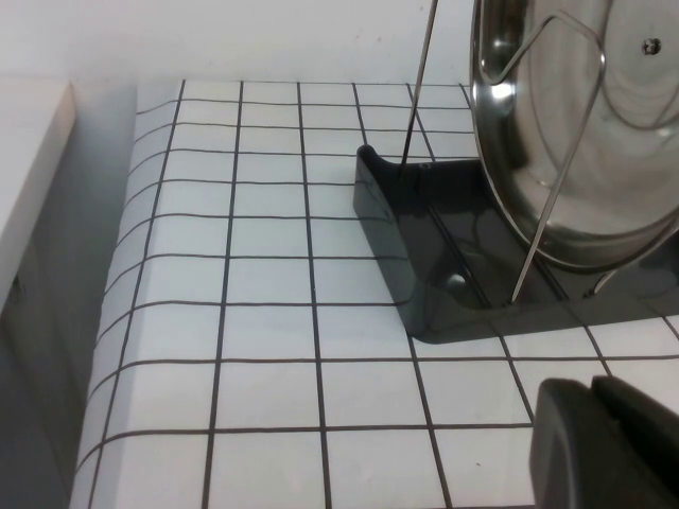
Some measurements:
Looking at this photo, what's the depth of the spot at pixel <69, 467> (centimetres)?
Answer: 80.0 cm
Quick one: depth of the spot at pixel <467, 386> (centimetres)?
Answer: 33.5 cm
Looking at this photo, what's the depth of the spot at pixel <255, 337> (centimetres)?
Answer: 34.9 cm
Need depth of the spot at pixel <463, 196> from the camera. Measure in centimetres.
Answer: 46.8 cm
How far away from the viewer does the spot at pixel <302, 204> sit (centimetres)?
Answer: 44.6 cm
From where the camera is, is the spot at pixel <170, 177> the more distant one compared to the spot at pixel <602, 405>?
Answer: yep
